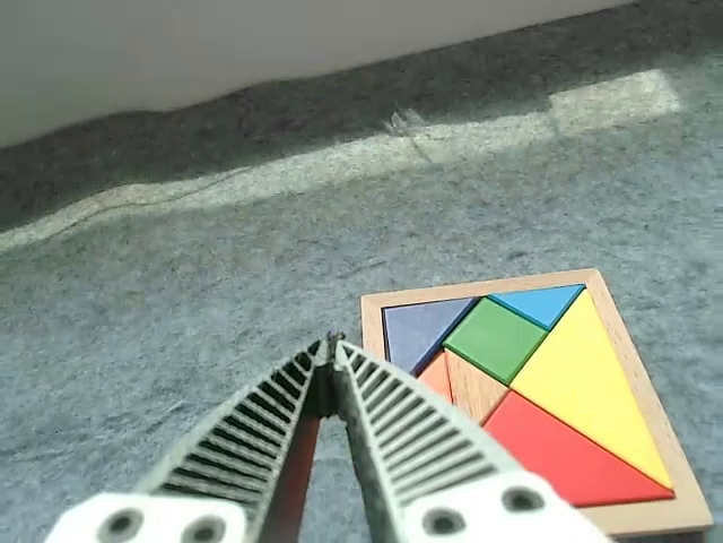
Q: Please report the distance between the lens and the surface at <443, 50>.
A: 44.2 cm.
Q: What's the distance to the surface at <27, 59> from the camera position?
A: 38.9 cm.
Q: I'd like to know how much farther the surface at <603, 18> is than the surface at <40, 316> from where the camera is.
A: 14.4 cm.
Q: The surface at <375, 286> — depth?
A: 27.9 cm.
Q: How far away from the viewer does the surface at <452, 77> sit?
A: 41.1 cm.
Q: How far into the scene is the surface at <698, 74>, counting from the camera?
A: 36.8 cm.
